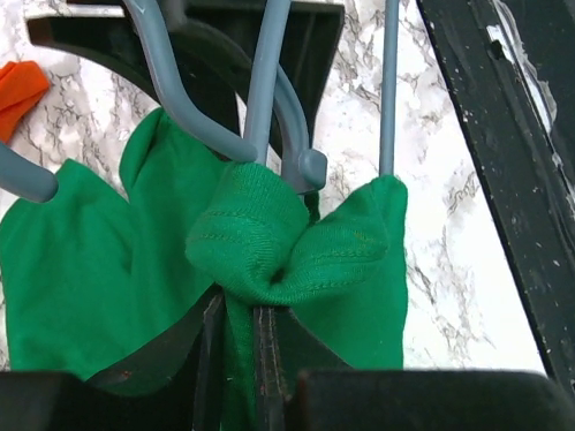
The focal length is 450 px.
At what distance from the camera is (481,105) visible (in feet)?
1.289

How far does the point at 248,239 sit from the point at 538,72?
384 mm

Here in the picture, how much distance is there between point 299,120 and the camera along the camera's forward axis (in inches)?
5.82

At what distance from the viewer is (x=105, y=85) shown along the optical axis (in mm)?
382

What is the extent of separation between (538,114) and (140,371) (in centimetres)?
40.8

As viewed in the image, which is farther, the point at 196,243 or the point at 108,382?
the point at 196,243

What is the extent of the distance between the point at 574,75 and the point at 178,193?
34.8cm

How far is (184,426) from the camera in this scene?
0.066 m

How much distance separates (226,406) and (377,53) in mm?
356

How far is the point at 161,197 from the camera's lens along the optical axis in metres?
0.338

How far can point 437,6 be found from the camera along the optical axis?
1.368 ft

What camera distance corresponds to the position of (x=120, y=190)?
1.176 feet

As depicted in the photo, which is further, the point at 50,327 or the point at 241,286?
the point at 50,327

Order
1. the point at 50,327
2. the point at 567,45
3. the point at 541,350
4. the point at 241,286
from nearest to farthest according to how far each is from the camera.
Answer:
1. the point at 241,286
2. the point at 50,327
3. the point at 541,350
4. the point at 567,45

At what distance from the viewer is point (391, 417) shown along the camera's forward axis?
3.1 centimetres

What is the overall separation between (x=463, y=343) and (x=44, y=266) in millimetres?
316

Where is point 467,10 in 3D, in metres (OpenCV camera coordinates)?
(0.160, -0.182, 0.417)

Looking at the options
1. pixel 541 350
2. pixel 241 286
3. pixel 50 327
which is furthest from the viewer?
pixel 541 350

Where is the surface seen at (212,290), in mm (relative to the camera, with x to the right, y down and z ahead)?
(-22, 22, 130)

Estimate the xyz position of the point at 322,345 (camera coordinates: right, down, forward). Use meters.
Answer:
(0.007, 0.026, 0.090)

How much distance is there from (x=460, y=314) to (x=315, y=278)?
0.854ft

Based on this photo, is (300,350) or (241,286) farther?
(241,286)

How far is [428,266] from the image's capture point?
35.3 cm
